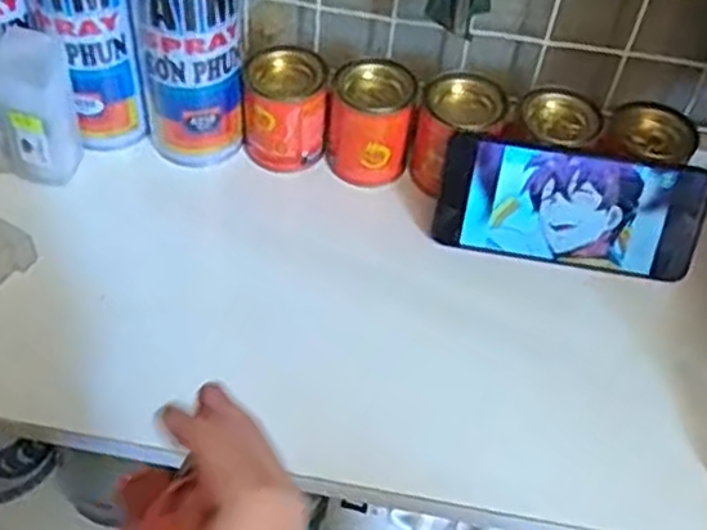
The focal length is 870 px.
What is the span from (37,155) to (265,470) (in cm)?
38.2

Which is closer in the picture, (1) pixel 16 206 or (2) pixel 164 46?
(2) pixel 164 46

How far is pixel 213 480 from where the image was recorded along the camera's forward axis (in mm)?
244

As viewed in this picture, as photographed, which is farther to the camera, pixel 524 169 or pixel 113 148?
pixel 113 148

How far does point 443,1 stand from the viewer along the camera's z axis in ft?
1.693

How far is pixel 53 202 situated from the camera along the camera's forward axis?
1.910 feet

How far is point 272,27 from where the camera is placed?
0.634 m

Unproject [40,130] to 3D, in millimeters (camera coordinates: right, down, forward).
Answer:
(-198, -85, 548)

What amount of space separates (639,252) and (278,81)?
0.846 feet

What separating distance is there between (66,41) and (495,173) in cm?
27.4

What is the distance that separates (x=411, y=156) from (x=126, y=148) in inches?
7.87

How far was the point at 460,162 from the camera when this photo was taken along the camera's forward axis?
548mm

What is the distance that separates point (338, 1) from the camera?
0.597 metres

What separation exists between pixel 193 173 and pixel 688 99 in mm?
351

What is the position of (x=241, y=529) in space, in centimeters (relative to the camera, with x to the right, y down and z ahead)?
(-3.0, 7.2, 23.4)

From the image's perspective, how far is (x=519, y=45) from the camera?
61.8 centimetres

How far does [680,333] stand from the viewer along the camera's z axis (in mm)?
538

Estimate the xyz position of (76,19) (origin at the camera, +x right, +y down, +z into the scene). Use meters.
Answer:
(-0.166, -0.147, 0.520)

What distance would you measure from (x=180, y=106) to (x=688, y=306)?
34.4cm

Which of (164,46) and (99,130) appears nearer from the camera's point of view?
(164,46)

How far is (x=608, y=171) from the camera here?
540 millimetres
